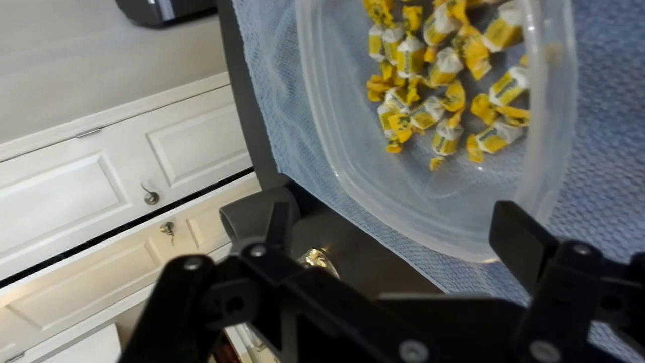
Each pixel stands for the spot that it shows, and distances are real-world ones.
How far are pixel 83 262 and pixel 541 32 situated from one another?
6.687ft

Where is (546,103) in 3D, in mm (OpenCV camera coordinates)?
(83, -30, 139)

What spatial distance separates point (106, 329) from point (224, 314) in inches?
92.43

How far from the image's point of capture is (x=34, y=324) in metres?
1.78

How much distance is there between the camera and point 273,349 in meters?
0.11

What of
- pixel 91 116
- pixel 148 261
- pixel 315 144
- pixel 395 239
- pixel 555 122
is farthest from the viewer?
pixel 148 261

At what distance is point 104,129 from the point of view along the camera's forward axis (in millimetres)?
1627

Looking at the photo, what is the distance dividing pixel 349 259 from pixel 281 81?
0.25 meters

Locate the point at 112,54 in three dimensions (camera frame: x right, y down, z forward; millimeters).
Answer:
(-985, -593, 1714)

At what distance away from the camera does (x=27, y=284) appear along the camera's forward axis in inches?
63.62

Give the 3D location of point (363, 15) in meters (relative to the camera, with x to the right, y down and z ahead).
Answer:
(0.028, -0.120, 0.267)

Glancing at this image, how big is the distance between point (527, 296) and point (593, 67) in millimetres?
156

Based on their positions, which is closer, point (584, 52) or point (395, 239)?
point (584, 52)

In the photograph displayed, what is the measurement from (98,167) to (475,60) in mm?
1829

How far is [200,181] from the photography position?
193.3 centimetres

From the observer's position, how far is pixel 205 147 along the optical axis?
6.221 ft

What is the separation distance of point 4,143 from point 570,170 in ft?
6.17

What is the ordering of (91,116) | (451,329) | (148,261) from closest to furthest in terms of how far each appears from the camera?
(451,329) → (91,116) → (148,261)

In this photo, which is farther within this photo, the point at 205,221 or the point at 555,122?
the point at 205,221

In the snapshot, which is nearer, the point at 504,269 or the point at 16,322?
the point at 504,269

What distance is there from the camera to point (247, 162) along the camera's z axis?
80.64 inches

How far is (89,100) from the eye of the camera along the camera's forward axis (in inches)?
64.02

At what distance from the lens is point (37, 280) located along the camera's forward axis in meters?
1.63
